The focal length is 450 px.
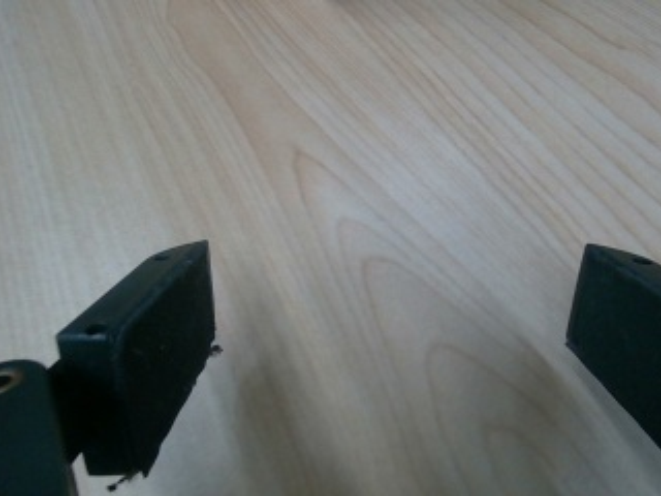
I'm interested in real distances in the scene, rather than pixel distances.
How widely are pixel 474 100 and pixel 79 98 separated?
14.8cm

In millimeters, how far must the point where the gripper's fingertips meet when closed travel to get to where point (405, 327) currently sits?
16

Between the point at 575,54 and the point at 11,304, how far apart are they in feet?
0.679

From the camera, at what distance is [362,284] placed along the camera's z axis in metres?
0.124

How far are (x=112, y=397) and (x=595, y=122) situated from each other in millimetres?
160

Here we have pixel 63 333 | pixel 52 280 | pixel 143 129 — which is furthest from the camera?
pixel 143 129

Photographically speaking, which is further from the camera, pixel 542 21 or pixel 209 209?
pixel 542 21

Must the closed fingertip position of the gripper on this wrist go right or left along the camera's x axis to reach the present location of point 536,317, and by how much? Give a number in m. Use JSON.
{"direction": "right", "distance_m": 0.041}

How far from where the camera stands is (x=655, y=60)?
161mm

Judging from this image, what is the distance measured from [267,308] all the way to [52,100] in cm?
12.7

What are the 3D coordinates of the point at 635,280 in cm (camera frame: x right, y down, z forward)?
(5.2, 0.5, 7.5)

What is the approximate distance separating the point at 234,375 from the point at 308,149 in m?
0.077

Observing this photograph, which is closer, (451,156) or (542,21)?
(451,156)

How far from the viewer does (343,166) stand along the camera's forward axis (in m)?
0.146

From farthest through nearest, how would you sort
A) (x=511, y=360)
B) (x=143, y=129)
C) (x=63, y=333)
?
(x=143, y=129)
(x=511, y=360)
(x=63, y=333)

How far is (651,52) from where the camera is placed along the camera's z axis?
164 millimetres

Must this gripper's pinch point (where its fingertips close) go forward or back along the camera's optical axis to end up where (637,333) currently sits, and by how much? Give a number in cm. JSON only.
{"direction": "back", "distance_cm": 3.7}

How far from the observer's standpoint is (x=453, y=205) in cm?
13.5

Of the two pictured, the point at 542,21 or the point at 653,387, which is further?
the point at 542,21

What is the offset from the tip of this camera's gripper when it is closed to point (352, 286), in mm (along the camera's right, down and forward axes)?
(-7, 4, 12)

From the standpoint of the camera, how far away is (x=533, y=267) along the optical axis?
122 mm

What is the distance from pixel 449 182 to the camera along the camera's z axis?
0.458 ft

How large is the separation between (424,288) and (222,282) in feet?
0.185

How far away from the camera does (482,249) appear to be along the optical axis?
127 mm

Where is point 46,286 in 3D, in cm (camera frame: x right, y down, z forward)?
(-8.1, 1.1, 13.1)

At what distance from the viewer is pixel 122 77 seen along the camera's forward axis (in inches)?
7.03

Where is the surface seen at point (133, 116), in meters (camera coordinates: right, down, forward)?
(-0.072, -0.048, 0.166)
